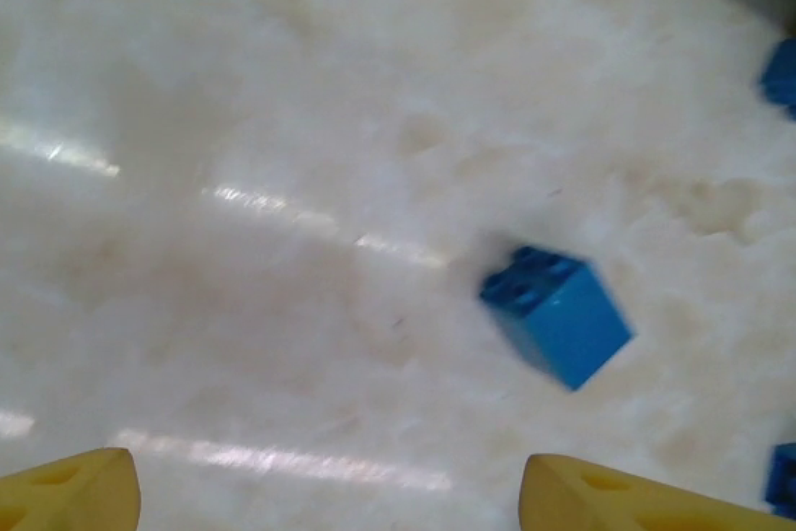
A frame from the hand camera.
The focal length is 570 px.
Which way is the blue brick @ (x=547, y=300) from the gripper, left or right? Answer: right
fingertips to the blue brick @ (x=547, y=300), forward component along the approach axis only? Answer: 10 cm
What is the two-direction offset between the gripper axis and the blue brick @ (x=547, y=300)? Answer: right by 7 cm and down by 2 cm
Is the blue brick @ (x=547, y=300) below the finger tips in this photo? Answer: no
